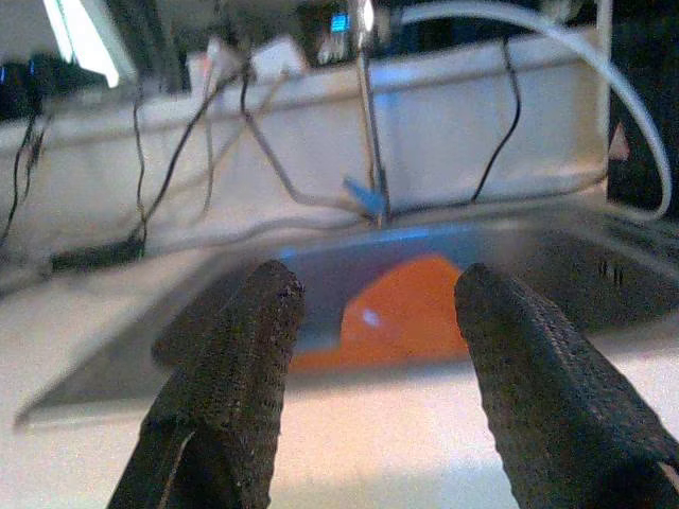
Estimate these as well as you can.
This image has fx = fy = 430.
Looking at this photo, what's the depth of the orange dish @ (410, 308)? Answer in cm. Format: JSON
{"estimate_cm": 56}
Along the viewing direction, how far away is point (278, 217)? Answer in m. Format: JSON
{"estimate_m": 0.70}
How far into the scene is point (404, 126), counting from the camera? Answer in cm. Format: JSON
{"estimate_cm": 66}
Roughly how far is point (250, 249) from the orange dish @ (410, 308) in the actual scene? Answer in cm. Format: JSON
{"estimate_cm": 25}
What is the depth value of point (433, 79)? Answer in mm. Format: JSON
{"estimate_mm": 617}
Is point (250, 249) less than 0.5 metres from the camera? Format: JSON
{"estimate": false}
